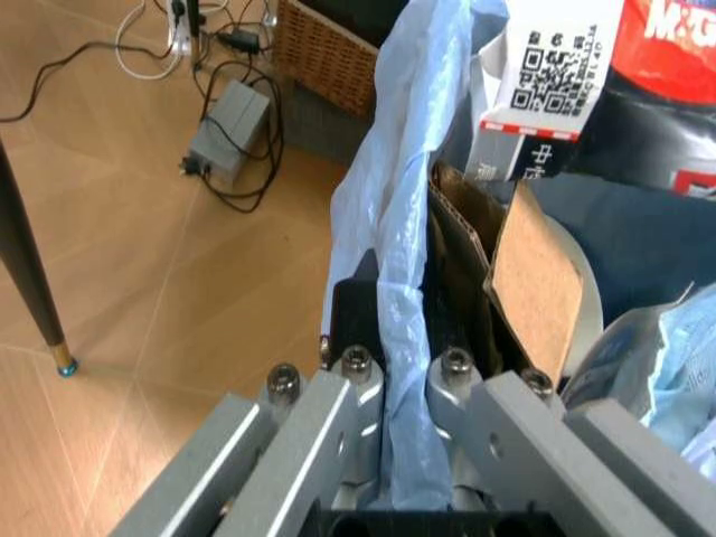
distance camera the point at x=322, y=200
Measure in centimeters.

107.5 cm

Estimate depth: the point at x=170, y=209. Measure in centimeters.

94.4 cm

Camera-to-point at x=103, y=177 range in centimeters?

93.3 cm

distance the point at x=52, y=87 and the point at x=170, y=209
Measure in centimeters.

45.0 cm

